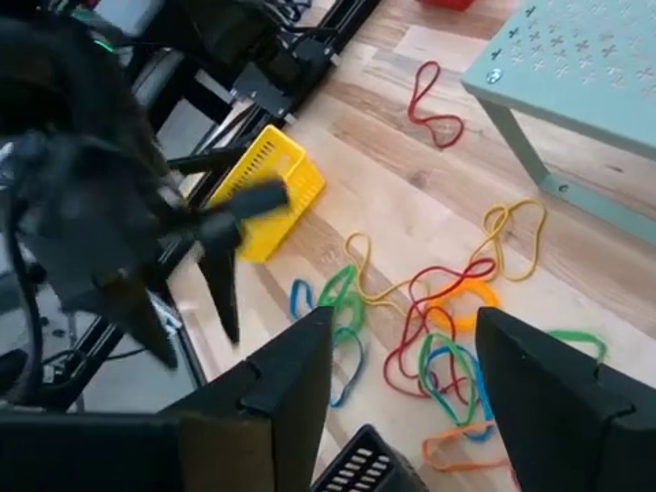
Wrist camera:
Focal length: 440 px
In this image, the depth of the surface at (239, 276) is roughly 577 millimetres.
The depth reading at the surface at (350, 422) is 379 millimetres.
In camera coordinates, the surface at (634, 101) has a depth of 191 millimetres.
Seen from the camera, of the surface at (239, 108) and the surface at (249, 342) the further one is the surface at (239, 108).
